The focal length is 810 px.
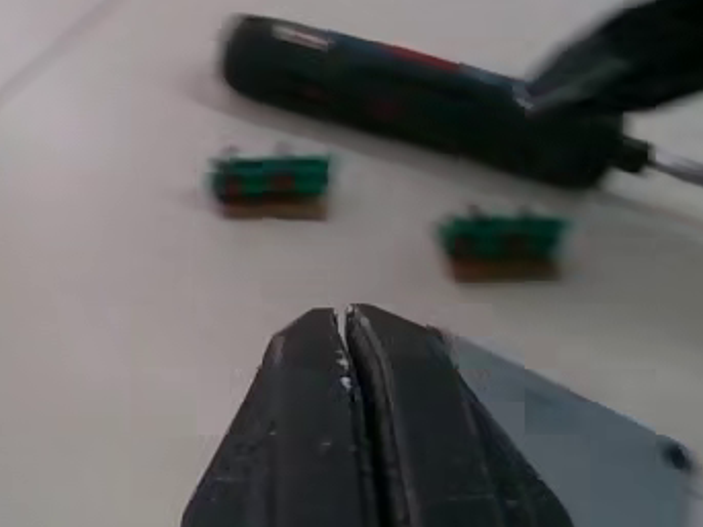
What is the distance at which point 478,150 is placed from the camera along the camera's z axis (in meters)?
0.322

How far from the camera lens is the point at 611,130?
0.306 m

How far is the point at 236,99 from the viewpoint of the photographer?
13.05 inches

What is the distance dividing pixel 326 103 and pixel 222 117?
4.2 centimetres

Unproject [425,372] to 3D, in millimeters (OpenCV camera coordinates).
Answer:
(7, 10, 76)

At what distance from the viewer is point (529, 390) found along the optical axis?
18.7 cm

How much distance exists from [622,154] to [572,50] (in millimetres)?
53

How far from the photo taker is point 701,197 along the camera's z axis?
0.349 m

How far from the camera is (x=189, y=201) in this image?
28.1cm

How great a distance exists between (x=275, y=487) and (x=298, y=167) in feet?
0.752

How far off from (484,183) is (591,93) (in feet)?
0.206

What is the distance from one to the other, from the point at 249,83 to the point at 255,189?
6.1cm

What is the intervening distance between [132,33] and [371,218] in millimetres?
142

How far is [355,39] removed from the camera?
322 millimetres

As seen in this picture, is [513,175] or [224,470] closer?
[224,470]

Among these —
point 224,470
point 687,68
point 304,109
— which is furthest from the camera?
point 304,109

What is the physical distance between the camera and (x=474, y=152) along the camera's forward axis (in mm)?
324

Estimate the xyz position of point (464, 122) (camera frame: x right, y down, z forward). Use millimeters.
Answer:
(42, -54, 315)

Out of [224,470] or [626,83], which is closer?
[224,470]

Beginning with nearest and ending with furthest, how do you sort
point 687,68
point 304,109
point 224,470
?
point 224,470
point 687,68
point 304,109

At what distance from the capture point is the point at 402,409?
70 millimetres

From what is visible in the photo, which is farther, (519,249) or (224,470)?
(519,249)

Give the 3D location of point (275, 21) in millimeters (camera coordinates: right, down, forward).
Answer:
(-31, -97, 321)
